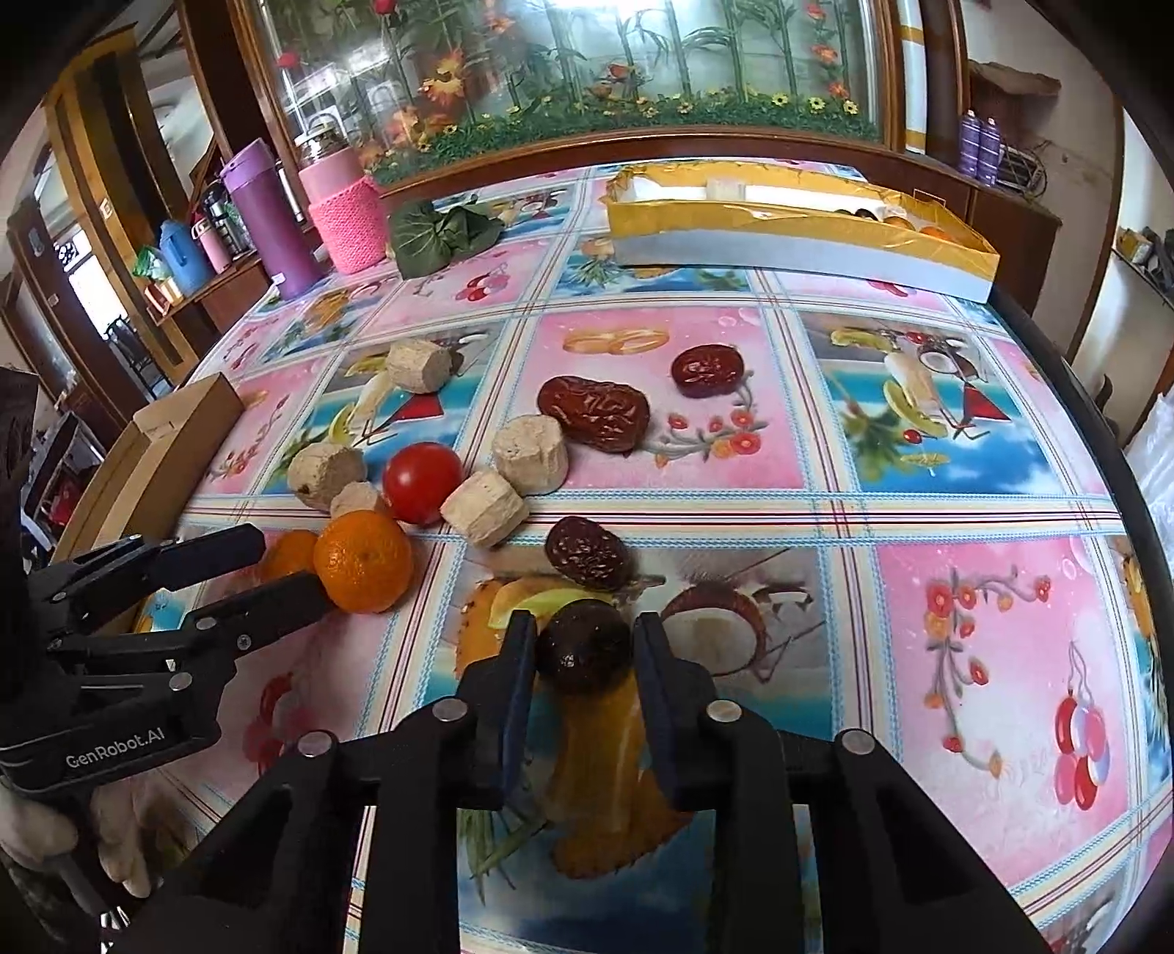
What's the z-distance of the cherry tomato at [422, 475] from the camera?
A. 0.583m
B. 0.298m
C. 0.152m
C. 0.152m
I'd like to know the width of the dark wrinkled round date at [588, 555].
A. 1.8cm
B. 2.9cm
A. 1.8cm
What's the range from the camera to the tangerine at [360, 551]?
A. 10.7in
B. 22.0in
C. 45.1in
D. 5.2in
D. 5.2in
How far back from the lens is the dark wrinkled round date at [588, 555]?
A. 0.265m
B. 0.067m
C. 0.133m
C. 0.133m
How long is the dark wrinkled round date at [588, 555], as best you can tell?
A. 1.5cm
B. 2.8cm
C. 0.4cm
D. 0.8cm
B. 2.8cm
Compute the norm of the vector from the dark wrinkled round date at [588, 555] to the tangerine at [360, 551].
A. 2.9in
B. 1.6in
A. 2.9in
